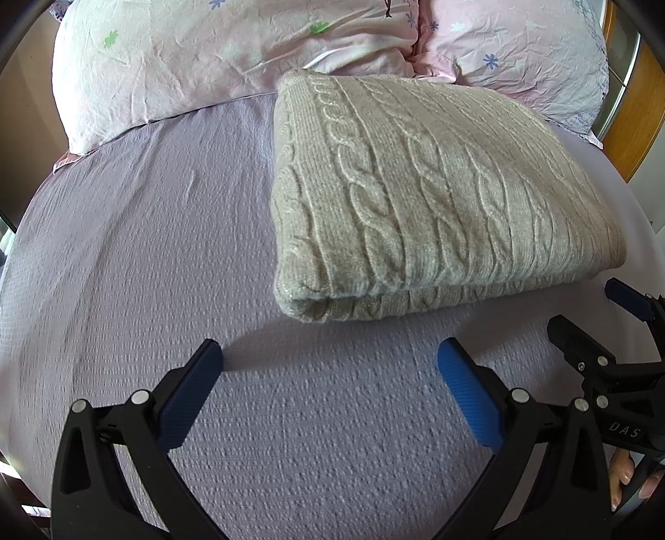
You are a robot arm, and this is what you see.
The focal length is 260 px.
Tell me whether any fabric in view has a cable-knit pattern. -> Yes, the folded beige item has a cable-knit pattern.
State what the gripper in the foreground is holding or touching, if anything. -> The gripper doesn't appear to be holding anything; its jaws are open.
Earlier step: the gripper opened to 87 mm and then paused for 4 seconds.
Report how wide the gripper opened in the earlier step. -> The gripper opened to 87 mm.
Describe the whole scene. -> A folded beige cable-knit item lies on a lilac sheet, with pale, patterned pillows behind it. Black gripper jaws with dark blue pads reach in from the bottom of the view, and part of another similar device is at the right edge with some fingers visible below it.
Estimate depth: the surface at (271,247). Report lengths in millimetres. -> Approximately 135 millimetres.
How far is the surface at (271,247) away from the lilac bed sheet seen at (143,248)? Report lengths in millimetres. -> Close to 88 millimetres.
Verify: the lilac bed sheet seen at (143,248) has smaller depth from the camera than the surface at (300,262). -> nope
